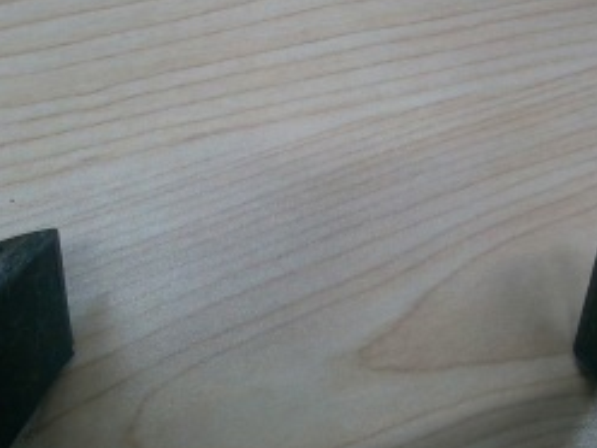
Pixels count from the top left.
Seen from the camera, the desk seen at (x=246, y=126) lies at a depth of 4.7 inches.
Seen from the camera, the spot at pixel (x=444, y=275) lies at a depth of 4.1 inches.
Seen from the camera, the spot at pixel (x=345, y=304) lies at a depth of 4.0 inches.
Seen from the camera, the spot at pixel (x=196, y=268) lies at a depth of 4.1 inches.
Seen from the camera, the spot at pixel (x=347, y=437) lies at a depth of 3.6 inches.
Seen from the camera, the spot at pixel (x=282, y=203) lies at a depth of 4.3 inches.
